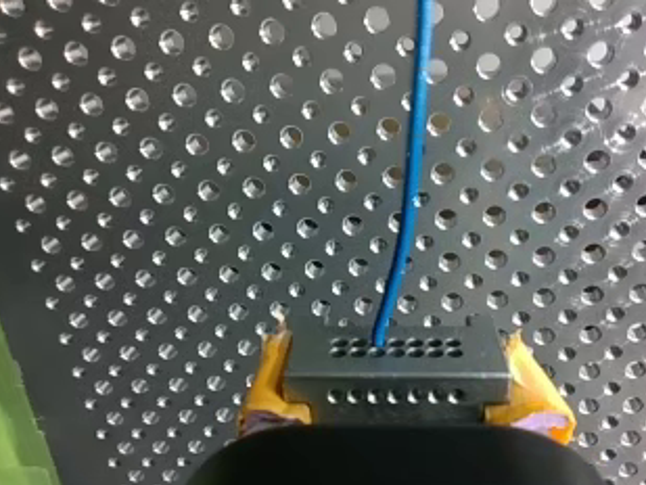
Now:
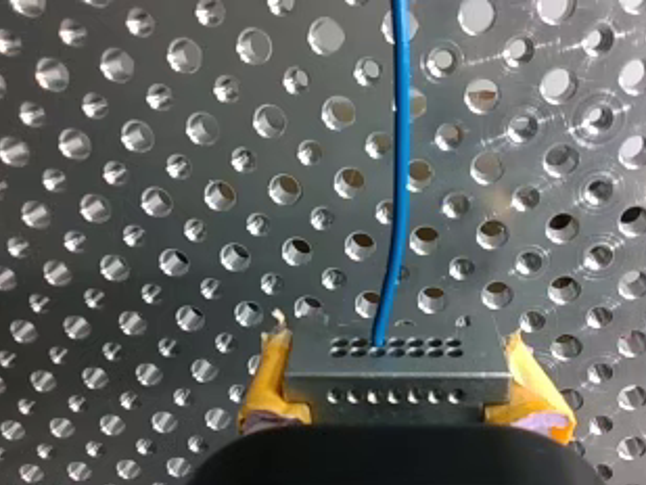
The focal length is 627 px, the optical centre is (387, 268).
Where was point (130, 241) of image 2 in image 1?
[276, 211]
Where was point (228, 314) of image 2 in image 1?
[343, 266]
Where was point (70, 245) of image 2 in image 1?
[229, 213]
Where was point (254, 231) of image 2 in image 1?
[368, 206]
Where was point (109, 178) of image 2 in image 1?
[265, 165]
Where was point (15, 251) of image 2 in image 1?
[188, 217]
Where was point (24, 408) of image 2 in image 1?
[179, 334]
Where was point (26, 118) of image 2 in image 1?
[208, 120]
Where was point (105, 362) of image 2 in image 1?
[247, 300]
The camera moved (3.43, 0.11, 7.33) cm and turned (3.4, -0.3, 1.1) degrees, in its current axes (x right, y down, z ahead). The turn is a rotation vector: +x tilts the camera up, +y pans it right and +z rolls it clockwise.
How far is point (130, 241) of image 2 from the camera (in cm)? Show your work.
Match in image 1: (276, 211)
Lens distortion: small
Without the rotation = (276, 211) rotated by (-3.4, 0.3, -1.1) degrees = (279, 250)
Parallax in x = 279 − 130 = 149 px
Pixels from centre = 279 − 387 = -108 px
Depth = (focal length × move right − pixels from centre × move ahead) ÷ parallax = (627 × 3.43 − (-108) × 7.33) ÷ 149 = (2150.61 − (-791.64)) ÷ 149 = 2942.25 ÷ 149 = 19.7 cm
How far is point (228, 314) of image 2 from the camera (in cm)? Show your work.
Match in image 1: (343, 266)
Lens distortion: small
Without the rotation = (343, 266) rotated by (-3.4, 0.3, -1.1) degrees = (347, 304)
Parallax in x = 347 − 228 = 119 px
Pixels from centre = 347 − 387 = -40 px
Depth = (focal length × move right − pixels from centre × move ahead) ÷ parallax = (627 × 3.43 − (-40) × 7.33) ÷ 119 = (2150.61 − (-293.2)) ÷ 119 = 2443.81 ÷ 119 = 20.5 cm
